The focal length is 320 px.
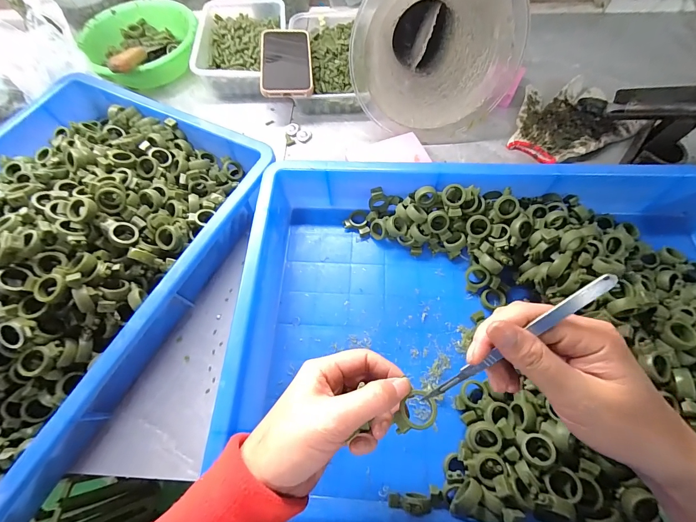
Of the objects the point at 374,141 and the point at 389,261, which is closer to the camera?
the point at 389,261

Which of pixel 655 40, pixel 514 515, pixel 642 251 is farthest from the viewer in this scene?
pixel 655 40

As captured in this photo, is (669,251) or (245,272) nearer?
(245,272)

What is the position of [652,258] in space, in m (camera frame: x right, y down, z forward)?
(0.373, -0.003, 0.394)

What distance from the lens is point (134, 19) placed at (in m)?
0.602

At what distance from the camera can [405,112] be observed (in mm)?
492

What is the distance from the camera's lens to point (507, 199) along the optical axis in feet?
1.249

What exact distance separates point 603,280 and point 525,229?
0.701 ft

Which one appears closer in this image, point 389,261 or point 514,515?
point 514,515

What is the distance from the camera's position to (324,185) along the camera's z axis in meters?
0.420

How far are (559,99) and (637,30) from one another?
322 mm

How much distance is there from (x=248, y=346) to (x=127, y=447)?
0.183 m

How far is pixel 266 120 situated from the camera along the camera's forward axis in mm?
540

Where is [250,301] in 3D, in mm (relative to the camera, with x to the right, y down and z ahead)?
(-99, 41, 326)

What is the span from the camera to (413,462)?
322 millimetres

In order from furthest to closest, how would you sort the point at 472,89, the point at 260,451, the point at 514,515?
the point at 472,89, the point at 514,515, the point at 260,451

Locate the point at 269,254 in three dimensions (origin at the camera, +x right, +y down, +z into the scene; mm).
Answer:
(-91, -7, 373)

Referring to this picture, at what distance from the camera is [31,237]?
0.316 m

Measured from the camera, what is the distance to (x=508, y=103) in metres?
0.531

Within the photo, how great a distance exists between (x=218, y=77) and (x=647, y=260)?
666 mm

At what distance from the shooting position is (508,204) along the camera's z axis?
38.8 centimetres

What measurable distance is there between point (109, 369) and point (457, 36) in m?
0.614

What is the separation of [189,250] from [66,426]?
0.625ft
